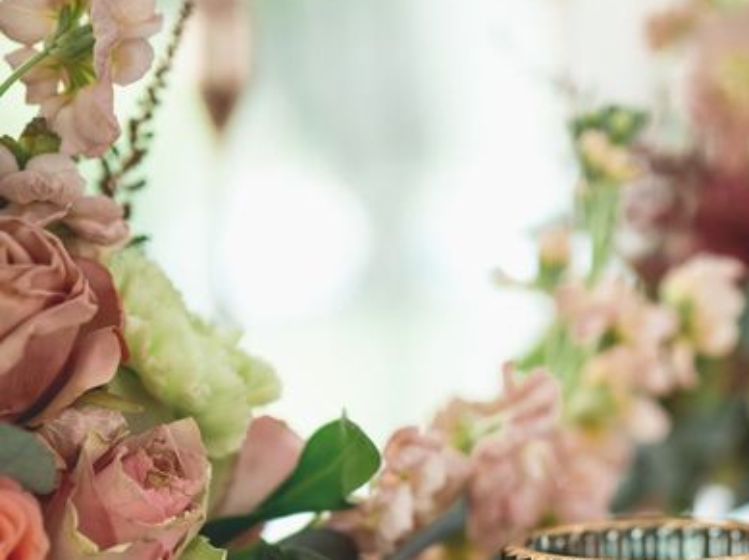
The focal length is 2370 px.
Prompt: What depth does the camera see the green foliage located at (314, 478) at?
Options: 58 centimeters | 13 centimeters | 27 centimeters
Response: 58 centimeters

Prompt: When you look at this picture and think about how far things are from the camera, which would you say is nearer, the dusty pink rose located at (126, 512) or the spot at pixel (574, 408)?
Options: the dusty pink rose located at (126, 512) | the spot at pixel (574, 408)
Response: the dusty pink rose located at (126, 512)

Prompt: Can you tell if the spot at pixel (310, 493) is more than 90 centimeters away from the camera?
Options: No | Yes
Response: No

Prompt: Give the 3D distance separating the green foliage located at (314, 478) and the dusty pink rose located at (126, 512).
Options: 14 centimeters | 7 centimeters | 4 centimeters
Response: 7 centimeters

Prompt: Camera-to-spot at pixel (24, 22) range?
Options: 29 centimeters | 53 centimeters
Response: 53 centimeters

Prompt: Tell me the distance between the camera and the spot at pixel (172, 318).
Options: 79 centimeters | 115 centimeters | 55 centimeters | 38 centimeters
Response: 55 centimeters

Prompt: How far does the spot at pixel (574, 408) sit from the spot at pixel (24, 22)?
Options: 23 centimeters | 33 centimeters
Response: 23 centimeters

